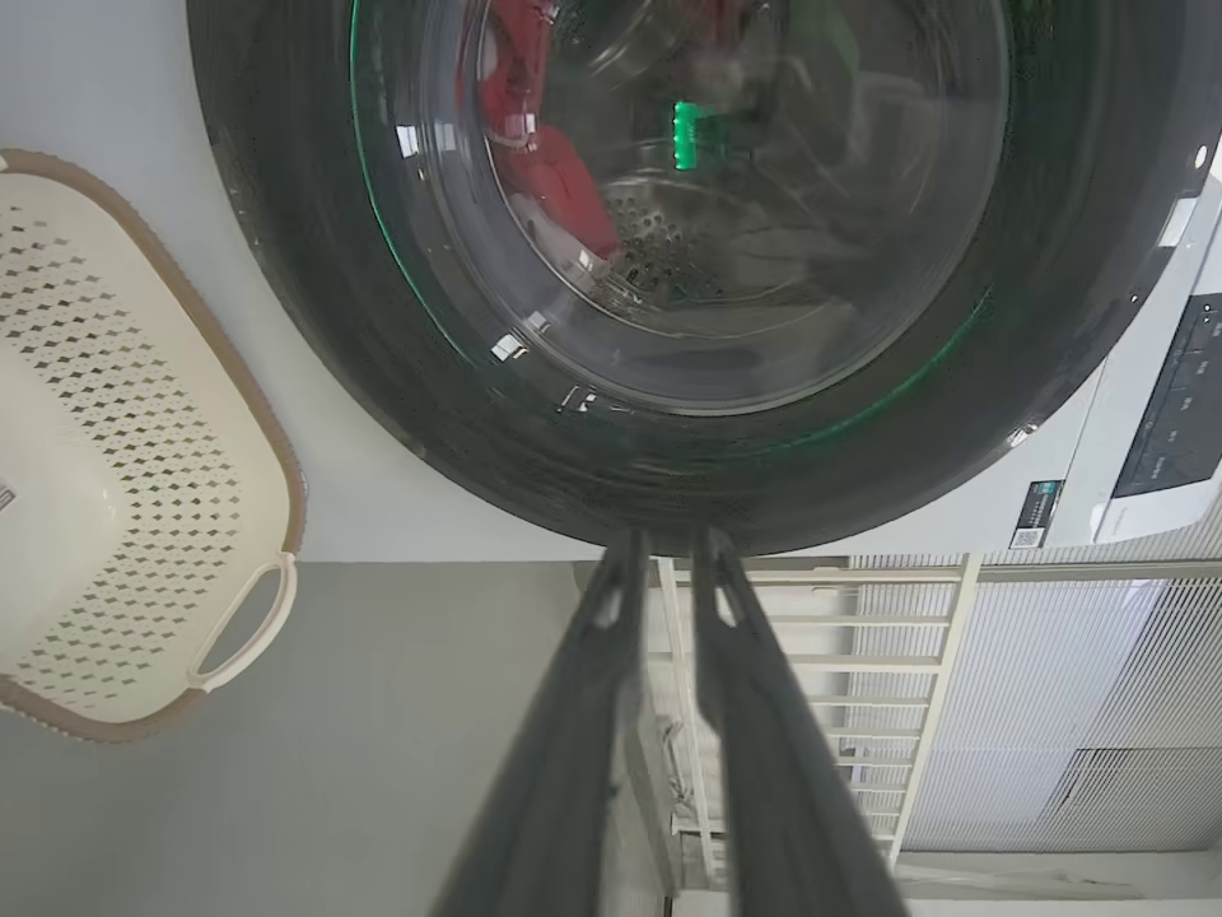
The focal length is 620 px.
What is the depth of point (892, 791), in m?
1.926
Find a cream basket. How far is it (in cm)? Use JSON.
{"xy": [77, 475], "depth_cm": 41.2}
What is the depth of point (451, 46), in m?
0.321
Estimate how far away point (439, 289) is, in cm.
35.2
